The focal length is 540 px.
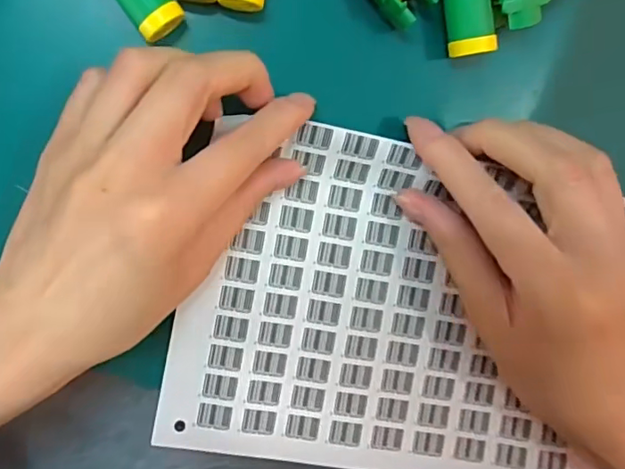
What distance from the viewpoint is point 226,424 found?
24.9cm

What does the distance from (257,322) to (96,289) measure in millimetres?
84

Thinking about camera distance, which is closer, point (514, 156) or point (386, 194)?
point (514, 156)

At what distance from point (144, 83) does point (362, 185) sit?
0.11 m

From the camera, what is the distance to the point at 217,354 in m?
0.24

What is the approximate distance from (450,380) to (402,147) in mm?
112

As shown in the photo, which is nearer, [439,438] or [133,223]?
[133,223]

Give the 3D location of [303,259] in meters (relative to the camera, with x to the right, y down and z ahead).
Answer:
(-0.005, 0.010, 0.247)

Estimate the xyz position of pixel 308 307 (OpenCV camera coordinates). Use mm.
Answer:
(-3, 31, 250)

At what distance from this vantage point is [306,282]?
9.80 inches

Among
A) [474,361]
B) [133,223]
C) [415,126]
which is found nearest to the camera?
[133,223]

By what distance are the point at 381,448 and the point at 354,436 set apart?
0.57 inches

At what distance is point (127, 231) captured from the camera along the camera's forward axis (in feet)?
0.56

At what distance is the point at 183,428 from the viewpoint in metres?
0.24

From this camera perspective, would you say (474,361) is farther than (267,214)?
Yes

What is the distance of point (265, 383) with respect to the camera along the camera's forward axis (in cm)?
25.1

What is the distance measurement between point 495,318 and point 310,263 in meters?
0.08

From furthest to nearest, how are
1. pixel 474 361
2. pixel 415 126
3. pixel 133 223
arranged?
pixel 474 361, pixel 415 126, pixel 133 223

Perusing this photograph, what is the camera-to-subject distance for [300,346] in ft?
0.83

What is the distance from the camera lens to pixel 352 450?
265mm

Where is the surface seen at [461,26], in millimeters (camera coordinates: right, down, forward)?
(63, -89, 228)

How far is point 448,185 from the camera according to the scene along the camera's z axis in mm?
221

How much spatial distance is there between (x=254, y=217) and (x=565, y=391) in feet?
0.46
